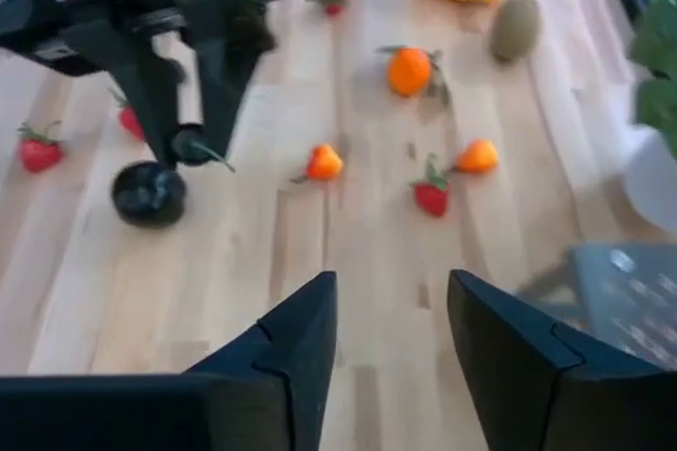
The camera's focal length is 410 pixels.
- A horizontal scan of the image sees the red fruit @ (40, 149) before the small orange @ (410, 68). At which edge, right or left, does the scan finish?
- right
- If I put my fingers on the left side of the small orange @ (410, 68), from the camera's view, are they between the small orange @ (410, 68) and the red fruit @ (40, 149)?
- yes
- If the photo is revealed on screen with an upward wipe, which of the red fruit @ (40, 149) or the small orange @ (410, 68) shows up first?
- the red fruit
